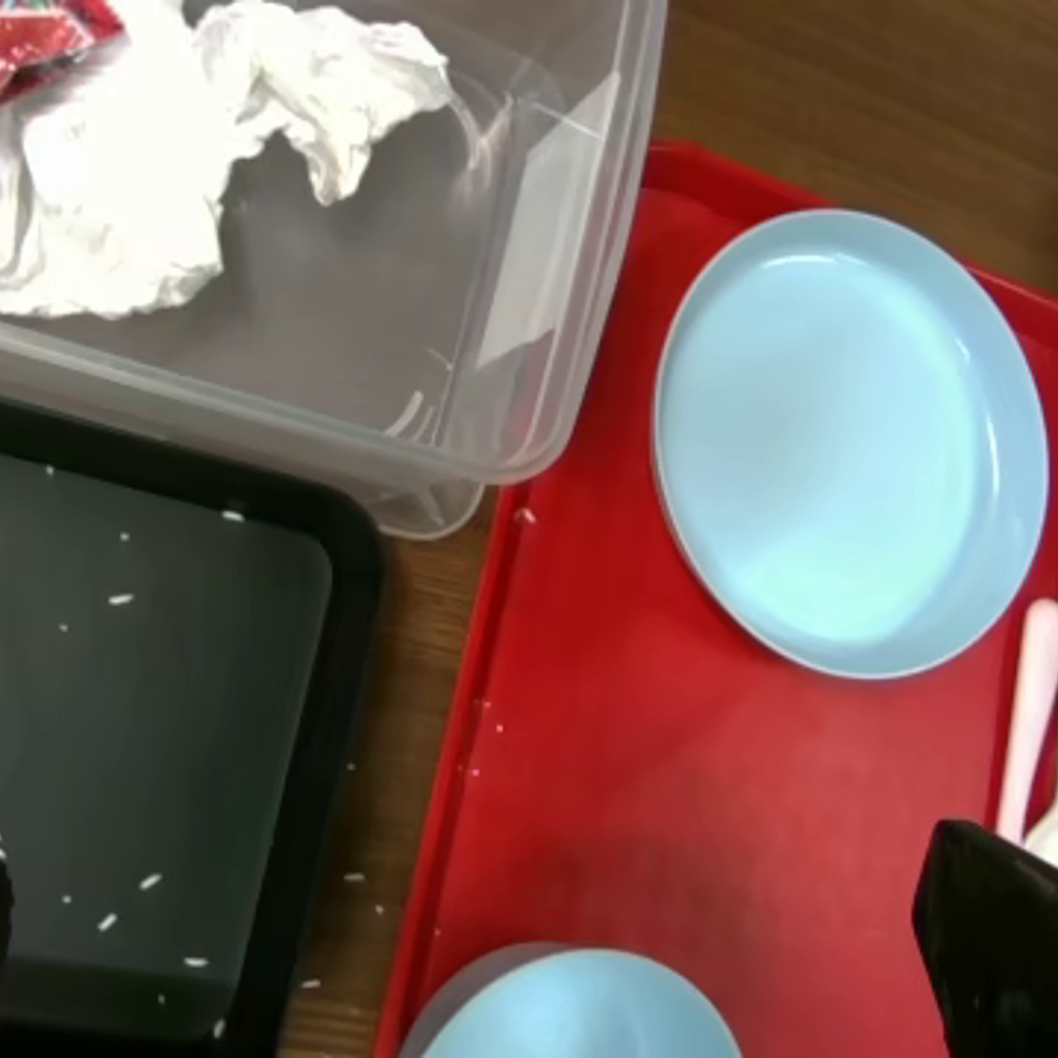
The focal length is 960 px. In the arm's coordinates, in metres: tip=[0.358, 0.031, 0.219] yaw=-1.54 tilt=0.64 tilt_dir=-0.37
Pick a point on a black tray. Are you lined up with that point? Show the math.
Black tray: pixel (157, 721)
Going straight down, the gripper lands at: (267, 717)
Offset right in the picture ≈ -0.035 m
Offset up in the picture ≈ -0.001 m
Picture right, in the arm's axes = (cos(yaw), sin(yaw)) = (cos(-1.54), sin(-1.54)) = (0.031, -1.000)
Picture up, in the arm's axes = (-sin(yaw), cos(yaw)) = (1.000, 0.031)
Move = offset right × picture right + offset up × picture up = -0.035 × (0.031, -1.000) + (-0.001) × (1.000, 0.031) = (-0.002, 0.035) m
Target = tip + move = (0.358, 0.031) + (-0.002, 0.035) = (0.356, 0.066) m
Length of the move = √((-0.002)² + 0.035²) = 0.035 m
Lined up (within 0.02 m)? 0.035 ≥ 0.02, so no
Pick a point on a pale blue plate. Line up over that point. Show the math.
Pale blue plate: pixel (850, 445)
Going straight down, the gripper lands at: (267, 717)
Offset right in the picture ≈ 0.230 m
Offset up in the picture ≈ 0.108 m
Picture right, in the arm's axes = (cos(yaw), sin(yaw)) = (cos(-1.54), sin(-1.54)) = (0.031, -1.000)
Picture up, in the arm's axes = (-sin(yaw), cos(yaw)) = (1.000, 0.031)
Move = offset right × picture right + offset up × picture up = 0.230 × (0.031, -1.000) + 0.108 × (1.000, 0.031) = (0.115, -0.227) m
Target = tip + move = (0.358, 0.031) + (0.115, -0.227) = (0.473, -0.196) m
Length of the move = √(0.115² + (-0.227)²) = 0.254 m
Lined up already (within 0.02 m)? 0.254 ≥ 0.02, so no
